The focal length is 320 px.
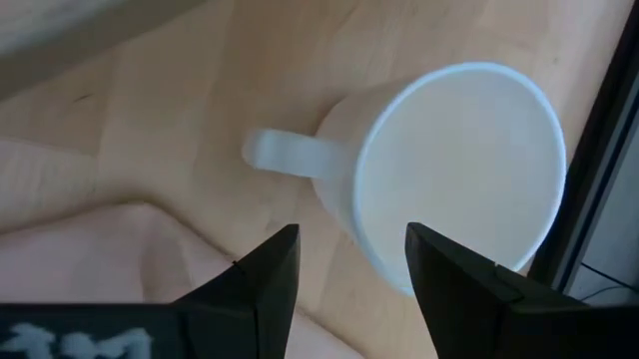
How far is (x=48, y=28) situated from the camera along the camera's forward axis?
151mm

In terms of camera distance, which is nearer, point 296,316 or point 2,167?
point 2,167

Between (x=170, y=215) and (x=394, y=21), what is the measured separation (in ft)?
0.56

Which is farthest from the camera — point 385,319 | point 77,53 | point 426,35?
point 385,319

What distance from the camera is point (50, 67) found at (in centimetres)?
15.3

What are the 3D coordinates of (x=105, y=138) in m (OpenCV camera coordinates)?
(-0.110, -0.023, 0.164)

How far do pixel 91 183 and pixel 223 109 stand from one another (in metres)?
0.08

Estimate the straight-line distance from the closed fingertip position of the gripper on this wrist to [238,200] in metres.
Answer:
0.10

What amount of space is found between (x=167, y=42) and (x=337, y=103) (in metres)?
0.10

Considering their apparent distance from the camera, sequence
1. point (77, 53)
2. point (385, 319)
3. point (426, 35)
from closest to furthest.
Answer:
point (77, 53) → point (426, 35) → point (385, 319)

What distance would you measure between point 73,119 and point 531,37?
0.915 feet

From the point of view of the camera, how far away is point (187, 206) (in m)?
0.18

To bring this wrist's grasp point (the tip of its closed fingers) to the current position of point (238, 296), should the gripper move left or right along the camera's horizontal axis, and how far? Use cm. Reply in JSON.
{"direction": "left", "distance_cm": 2.6}

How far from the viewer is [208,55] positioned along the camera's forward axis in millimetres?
170

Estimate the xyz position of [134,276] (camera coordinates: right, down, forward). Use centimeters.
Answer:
(-9.9, 5.0, 17.1)

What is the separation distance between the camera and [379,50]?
193 mm

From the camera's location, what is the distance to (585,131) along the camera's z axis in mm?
233

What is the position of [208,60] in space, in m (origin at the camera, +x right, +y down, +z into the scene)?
(-0.059, -0.064, 0.170)

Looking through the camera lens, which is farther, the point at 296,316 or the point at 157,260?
the point at 296,316

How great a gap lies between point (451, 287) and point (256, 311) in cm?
4.5

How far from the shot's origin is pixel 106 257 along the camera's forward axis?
0.17 m

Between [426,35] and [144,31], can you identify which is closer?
[144,31]

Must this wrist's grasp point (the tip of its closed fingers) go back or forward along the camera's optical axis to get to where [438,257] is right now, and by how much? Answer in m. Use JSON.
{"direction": "back", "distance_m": 0.029}

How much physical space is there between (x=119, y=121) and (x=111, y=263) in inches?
2.93

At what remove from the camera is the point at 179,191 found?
0.18 metres

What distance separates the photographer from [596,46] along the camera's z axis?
0.23 meters

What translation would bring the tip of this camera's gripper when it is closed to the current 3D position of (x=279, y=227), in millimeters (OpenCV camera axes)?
(-35, 9, 86)
